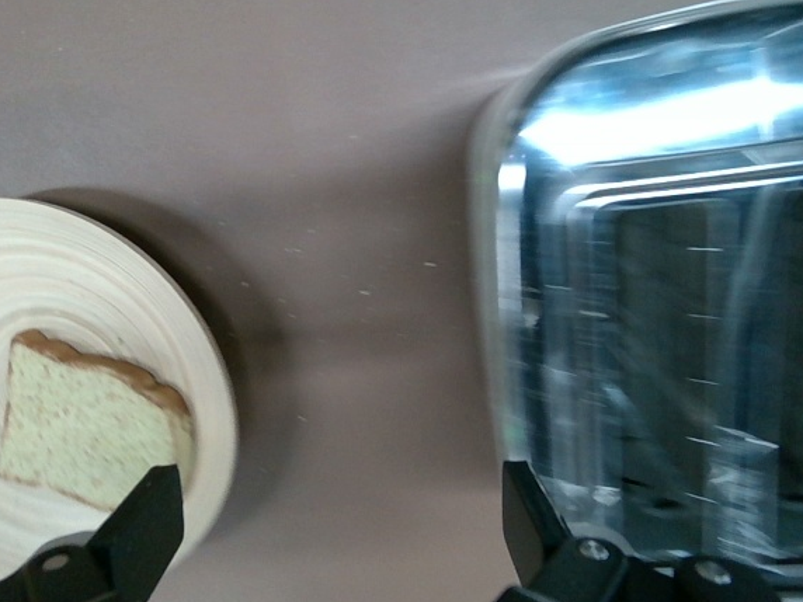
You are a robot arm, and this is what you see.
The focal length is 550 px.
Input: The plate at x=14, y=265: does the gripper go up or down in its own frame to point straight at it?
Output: up
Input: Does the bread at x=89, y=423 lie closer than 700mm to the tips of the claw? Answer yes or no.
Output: yes
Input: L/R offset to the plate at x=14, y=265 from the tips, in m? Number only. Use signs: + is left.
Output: 0.235
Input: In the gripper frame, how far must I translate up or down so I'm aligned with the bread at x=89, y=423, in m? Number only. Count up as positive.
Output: -0.077
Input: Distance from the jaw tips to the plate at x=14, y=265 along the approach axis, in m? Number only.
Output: 0.212
